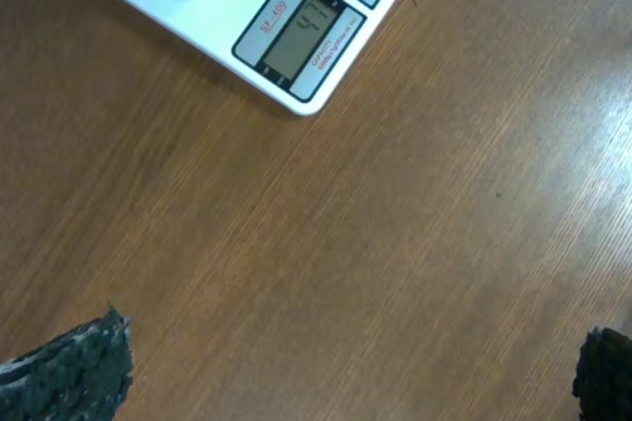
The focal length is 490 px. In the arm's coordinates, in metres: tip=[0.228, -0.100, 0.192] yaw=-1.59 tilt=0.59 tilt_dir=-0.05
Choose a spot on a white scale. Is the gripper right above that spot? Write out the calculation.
White scale: at (280, 6)
Going straight down, the gripper lands at: (350, 278)
Error right in the picture ≈ -0.046 m
Error up in the picture ≈ 0.164 m
Picture right, in the arm's axes = (cos(yaw), sin(yaw)) = (cos(-1.59), sin(-1.59)) = (-0.019, -1.000)
Picture up, in the arm's axes = (-sin(yaw), cos(yaw)) = (1.000, -0.019)
Move = error right × picture right + error up × picture up = -0.046 × (-0.019, -1.000) + 0.164 × (1.000, -0.019) = (0.165, 0.043) m
Target = tip + move = (0.228, -0.100) + (0.165, 0.043) = (0.393, -0.057) m
Length of the move = √(0.165² + 0.043²) = 0.171 m
Lined up (within 0.02 m)? 0.171 ≥ 0.02, so no
